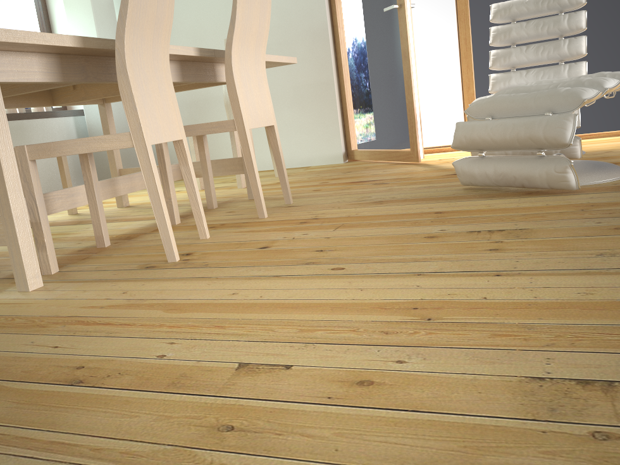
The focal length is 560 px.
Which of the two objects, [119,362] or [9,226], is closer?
[119,362]

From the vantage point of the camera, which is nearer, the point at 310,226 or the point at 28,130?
the point at 310,226

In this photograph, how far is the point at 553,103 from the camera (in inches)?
85.9

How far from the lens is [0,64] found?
1.63 m

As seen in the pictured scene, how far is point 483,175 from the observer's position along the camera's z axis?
2377 mm

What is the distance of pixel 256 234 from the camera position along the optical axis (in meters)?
2.13

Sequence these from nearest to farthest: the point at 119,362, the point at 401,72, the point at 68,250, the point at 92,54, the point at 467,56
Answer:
the point at 119,362
the point at 92,54
the point at 68,250
the point at 401,72
the point at 467,56

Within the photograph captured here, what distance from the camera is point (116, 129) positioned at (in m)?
4.54

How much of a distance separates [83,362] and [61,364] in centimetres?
4

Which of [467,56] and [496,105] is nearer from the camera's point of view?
[496,105]

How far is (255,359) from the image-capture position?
3.38 ft

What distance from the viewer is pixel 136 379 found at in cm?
101

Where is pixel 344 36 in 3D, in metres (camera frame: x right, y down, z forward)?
(0.26, -1.48, 4.18)

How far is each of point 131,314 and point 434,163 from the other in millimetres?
2649

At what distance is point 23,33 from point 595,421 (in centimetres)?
165

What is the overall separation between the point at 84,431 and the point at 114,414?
0.05 meters

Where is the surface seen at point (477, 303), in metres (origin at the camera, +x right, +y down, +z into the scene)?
(0.34, 0.15, 1.16)

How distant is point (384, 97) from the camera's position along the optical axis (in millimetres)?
3882

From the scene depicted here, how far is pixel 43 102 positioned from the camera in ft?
9.46

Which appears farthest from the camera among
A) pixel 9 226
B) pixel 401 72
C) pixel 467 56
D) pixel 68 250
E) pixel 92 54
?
pixel 467 56

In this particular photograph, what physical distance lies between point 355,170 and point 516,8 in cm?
144

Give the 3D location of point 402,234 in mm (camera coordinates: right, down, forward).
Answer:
(300, 6, 1835)

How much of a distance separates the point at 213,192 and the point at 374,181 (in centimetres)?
90
